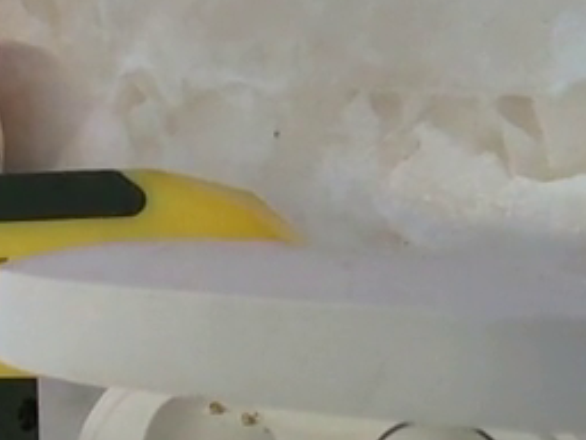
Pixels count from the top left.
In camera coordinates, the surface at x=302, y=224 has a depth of 273 millimetres.
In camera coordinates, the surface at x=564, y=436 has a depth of 92 millimetres.
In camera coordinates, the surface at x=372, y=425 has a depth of 96 millimetres.
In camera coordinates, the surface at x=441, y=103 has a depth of 252 millimetres.
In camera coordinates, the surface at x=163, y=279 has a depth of 72 millimetres.
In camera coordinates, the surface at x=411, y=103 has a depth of 257 millimetres.
